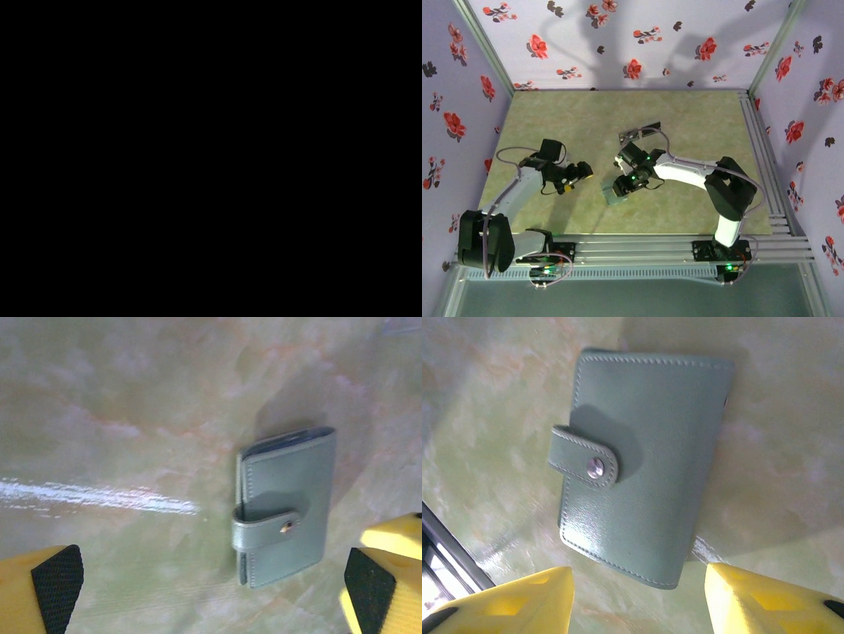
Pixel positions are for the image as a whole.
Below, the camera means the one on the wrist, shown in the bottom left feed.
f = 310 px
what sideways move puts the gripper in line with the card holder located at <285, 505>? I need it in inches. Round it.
Right 2 in

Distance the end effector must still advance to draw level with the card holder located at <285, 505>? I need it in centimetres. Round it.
8 cm

